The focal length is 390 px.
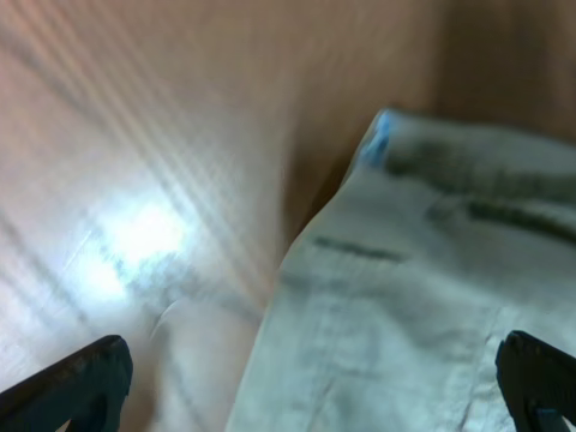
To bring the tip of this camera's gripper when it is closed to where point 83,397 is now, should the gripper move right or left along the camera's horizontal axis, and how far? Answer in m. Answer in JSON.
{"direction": "left", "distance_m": 0.046}

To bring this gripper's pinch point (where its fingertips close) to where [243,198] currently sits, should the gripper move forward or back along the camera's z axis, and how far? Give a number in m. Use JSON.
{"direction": "forward", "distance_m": 0.099}

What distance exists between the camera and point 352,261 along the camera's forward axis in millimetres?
200

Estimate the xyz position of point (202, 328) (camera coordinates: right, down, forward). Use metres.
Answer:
(-0.044, 0.058, 0.205)

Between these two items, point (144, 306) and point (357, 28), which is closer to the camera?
point (357, 28)

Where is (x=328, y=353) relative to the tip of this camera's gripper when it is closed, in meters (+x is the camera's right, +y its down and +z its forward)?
(0.016, 0.040, 0.114)

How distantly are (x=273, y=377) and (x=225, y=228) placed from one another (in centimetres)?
8.5

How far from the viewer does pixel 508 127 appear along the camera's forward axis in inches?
7.40

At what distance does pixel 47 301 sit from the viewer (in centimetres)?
20.2

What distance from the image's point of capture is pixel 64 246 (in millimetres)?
197

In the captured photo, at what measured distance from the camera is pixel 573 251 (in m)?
0.20

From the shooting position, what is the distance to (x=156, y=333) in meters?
0.20

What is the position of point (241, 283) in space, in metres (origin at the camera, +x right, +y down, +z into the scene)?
(-0.023, 0.035, 0.201)

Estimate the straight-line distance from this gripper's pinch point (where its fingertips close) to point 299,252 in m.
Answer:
0.10

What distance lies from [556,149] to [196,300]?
20.0 cm

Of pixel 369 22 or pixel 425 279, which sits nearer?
pixel 369 22

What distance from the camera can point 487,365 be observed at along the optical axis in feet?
0.68

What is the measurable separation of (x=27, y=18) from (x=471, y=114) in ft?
0.69

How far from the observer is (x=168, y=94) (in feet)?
0.61

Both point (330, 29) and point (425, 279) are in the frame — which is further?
point (425, 279)

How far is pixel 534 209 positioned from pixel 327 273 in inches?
4.48

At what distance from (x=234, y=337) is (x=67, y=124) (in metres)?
0.13

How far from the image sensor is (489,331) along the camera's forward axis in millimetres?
205

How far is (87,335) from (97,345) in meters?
0.14

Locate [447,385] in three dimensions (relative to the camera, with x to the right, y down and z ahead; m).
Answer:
(0.089, 0.095, 0.211)
